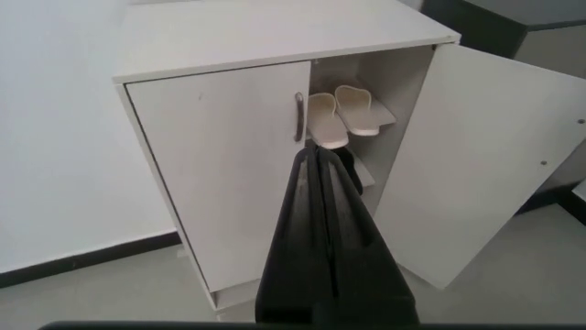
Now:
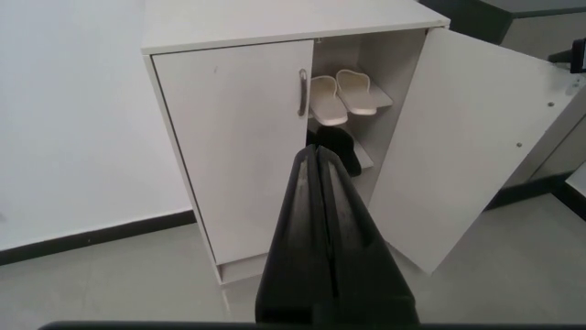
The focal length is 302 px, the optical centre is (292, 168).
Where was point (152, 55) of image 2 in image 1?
[126, 84]
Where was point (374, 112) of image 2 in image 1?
[376, 132]
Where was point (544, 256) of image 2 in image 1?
[553, 271]
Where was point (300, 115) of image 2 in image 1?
[297, 140]
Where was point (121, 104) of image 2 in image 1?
[103, 124]
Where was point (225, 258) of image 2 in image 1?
[218, 285]
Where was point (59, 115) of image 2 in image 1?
[36, 138]
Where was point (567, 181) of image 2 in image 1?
[573, 191]
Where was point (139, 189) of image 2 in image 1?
[127, 210]
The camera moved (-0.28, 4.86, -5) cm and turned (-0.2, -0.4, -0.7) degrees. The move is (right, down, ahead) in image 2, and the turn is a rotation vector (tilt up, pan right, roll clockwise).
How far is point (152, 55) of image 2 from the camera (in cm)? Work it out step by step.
Same point in image 1: (126, 84)
Lens distortion: small
Without the rotation = (126, 84) rotated by (0.2, 0.4, 0.7) degrees = (130, 81)
Disparity in y = 81 − 55 = 26 px
Pixels from centre = 81 − 168 = -87 px
Depth = (focal length × move down − pixels from centre × move ahead) ÷ disparity = (302 × 4.86 − (-87) × (-5)) ÷ 26 = (1467.72 − 435) ÷ 26 = 1032.72 ÷ 26 = 39.7 cm
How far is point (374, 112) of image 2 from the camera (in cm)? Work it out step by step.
Same point in image 1: (376, 132)
Lens distortion: small
Without the rotation = (376, 132) rotated by (0.2, 0.4, 0.7) degrees = (379, 132)
Disparity in y = 132 − 112 = 20 px
Pixels from centre = 132 − 168 = -36 px
Depth = (focal length × move down − pixels from centre × move ahead) ÷ disparity = (302 × 4.86 − (-36) × (-5)) ÷ 20 = (1467.72 − 180) ÷ 20 = 1287.72 ÷ 20 = 64.4 cm
